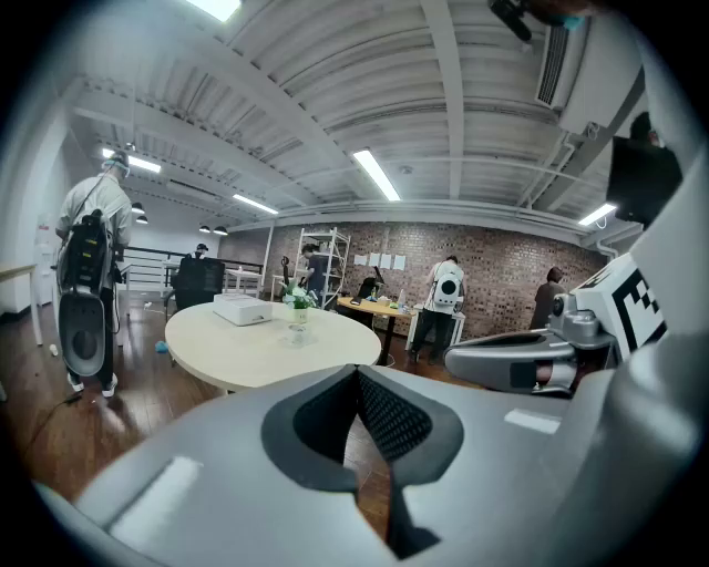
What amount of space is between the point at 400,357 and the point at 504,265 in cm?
243.8

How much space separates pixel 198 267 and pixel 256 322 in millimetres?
1345

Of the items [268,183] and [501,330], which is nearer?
[501,330]

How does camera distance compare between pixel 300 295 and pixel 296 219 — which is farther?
pixel 296 219

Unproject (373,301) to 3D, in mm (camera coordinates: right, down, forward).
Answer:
(273, 266, 2331)

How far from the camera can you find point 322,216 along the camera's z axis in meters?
4.069

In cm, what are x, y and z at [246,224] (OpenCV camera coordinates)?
(-377.8, -206.1, 508.1)

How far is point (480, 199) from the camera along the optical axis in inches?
100.07

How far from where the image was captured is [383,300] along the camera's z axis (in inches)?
83.25

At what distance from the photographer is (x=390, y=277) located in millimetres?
3294

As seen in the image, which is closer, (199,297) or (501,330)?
(199,297)

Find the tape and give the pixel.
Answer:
(294, 329)

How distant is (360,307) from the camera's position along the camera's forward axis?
1.713 m

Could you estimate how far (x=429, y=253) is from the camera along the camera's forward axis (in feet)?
9.791

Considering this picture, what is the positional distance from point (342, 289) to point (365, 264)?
75.9cm

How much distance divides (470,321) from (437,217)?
2.034 metres

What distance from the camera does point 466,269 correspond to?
2.672 metres

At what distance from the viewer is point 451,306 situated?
2.002 meters
